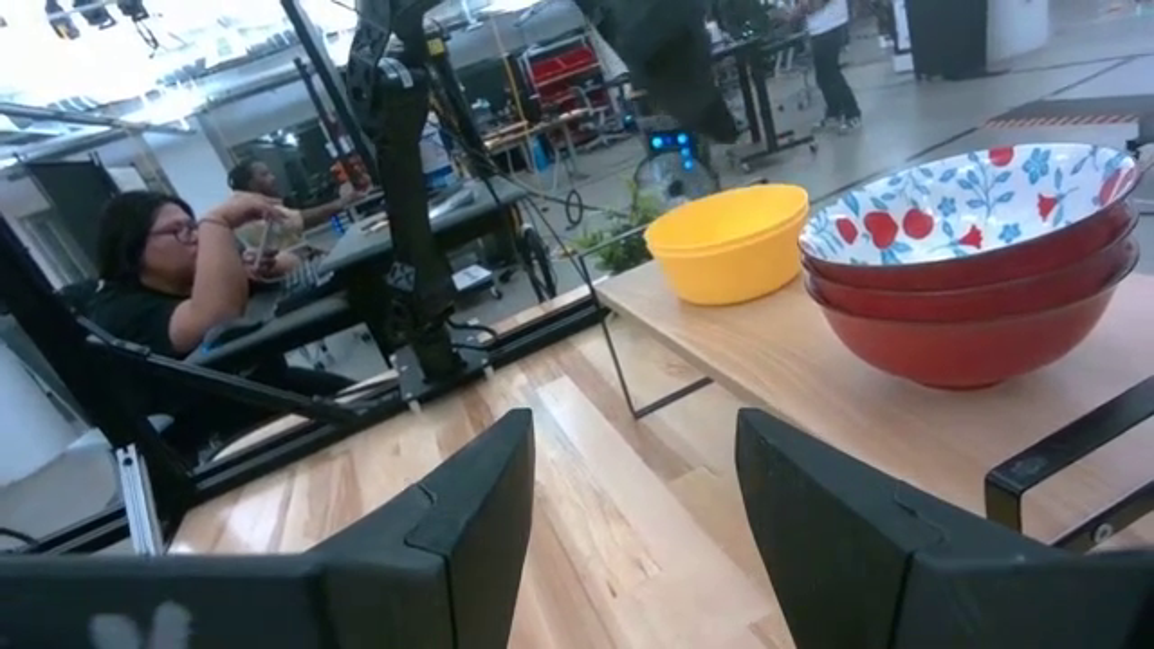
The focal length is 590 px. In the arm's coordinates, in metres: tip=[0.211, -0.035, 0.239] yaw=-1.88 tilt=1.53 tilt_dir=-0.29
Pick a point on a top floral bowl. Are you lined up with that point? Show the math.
Top floral bowl: at (983, 217)
Where the gripper would land if it went straight down: below the image
Offset right in the image ~ 0.174 m
Offset up in the image ~ 0.182 m
Image right, in the arm's axes = (cos(yaw), sin(yaw)) = (cos(-1.88), sin(-1.88)) = (-0.304, -0.953)
Image up, in the arm's axes = (-sin(yaw), cos(yaw)) = (0.953, -0.304)
Move = offset right * image right + offset up * image up = 0.174 * (-0.304, -0.953) + 0.182 * (0.953, -0.304) = (0.121, -0.221) m
Goal = tip + move = (0.211, -0.035) + (0.121, -0.221) = (0.332, -0.256) m
Length of the move = sqrt(0.121**2 + (-0.221)**2) = 0.252 m
Lined up (within 0.02 m)? 0.252 >= 0.02, so no
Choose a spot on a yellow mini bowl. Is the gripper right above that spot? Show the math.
Yellow mini bowl: at (707, 258)
Where the gripper would land if it went straight down: below the image
Offset right in the image ~ 0.059 m
Offset up in the image ~ 0.290 m
Image right, in the arm's axes = (cos(yaw), sin(yaw)) = (cos(-1.88), sin(-1.88)) = (-0.304, -0.953)
Image up, in the arm's axes = (-sin(yaw), cos(yaw)) = (0.953, -0.304)
Move = offset right * image right + offset up * image up = 0.059 * (-0.304, -0.953) + 0.290 * (0.953, -0.304) = (0.258, -0.144) m
Goal = tip + move = (0.211, -0.035) + (0.258, -0.144) = (0.469, -0.179) m
Length of the move = sqrt(0.258**2 + (-0.144)**2) = 0.295 m
Lined up (within 0.02 m)? 0.295 >= 0.02, so no
